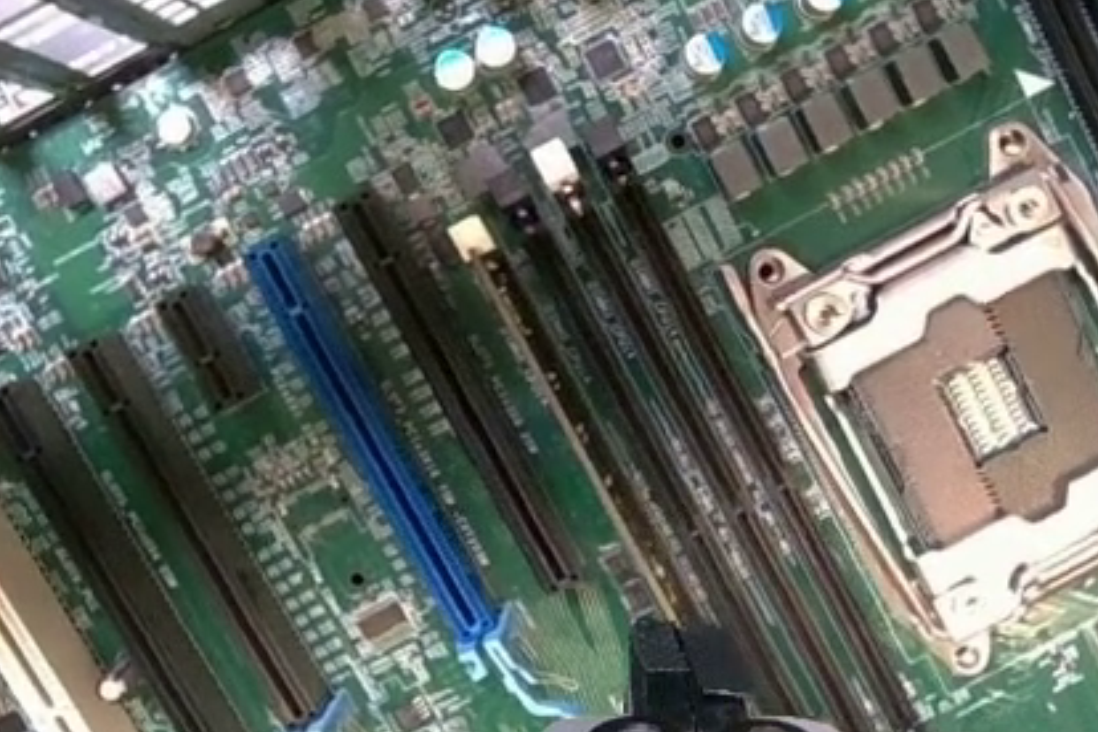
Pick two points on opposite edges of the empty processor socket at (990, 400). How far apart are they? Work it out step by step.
Actual size ≈ 8.3 cm
Endpoints: (904, 233), (1083, 580)
Apparent size = sqrt((1083 - 904)^2 + (580 - 233)^2) = 390 px
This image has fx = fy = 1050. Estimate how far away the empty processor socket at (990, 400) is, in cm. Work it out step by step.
Distance from the camera = focal length * actual size / apparent size = 1050 * 8.3 / 390 = 22.3 cm
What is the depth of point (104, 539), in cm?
21.4
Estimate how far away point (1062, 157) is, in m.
0.217
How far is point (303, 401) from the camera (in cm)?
21.8
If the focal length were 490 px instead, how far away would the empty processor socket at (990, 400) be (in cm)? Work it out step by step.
Distance from the camera = focal length * actual size / apparent size = 490 * 8.3 / 390 = 10.4 cm
